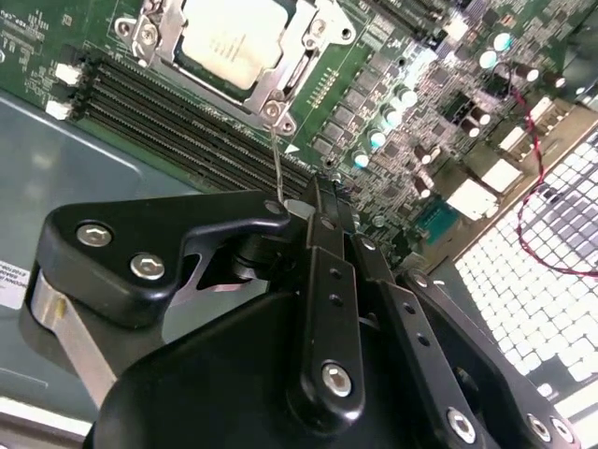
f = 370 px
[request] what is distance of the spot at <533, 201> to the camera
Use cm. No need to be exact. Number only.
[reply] 18
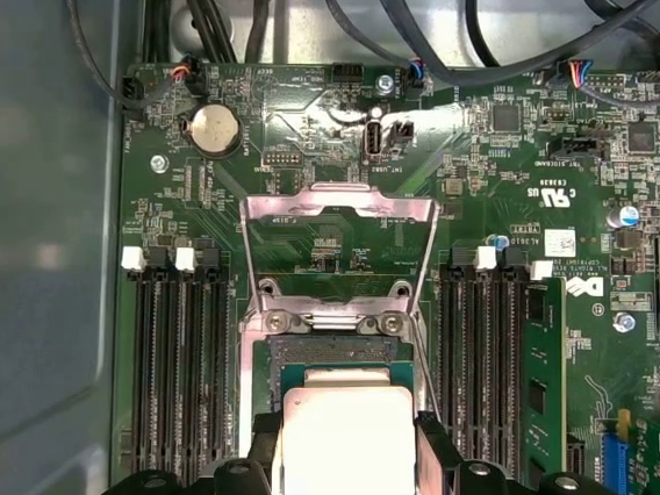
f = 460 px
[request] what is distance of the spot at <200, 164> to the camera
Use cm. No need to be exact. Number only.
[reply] 19
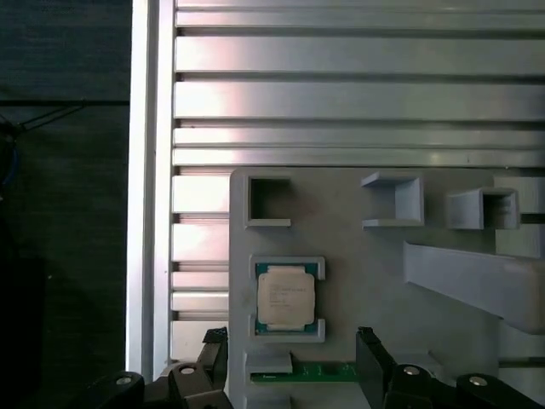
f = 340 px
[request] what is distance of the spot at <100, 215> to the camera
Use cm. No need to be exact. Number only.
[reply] 112
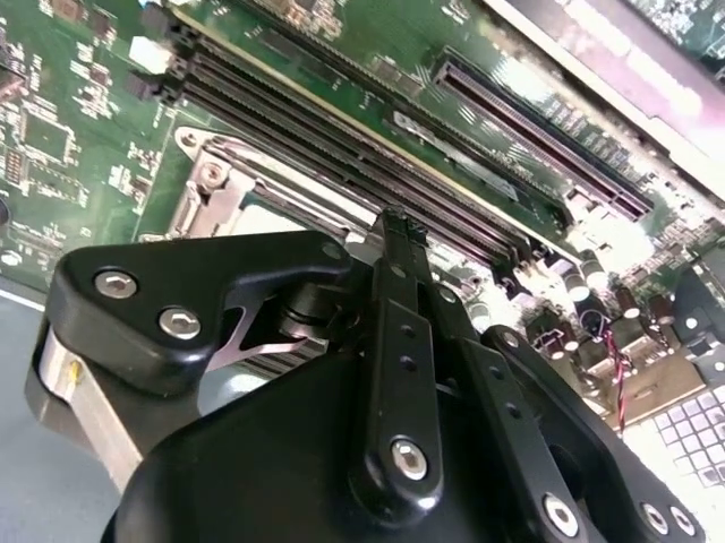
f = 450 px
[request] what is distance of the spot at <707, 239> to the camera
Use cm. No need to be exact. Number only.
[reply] 17
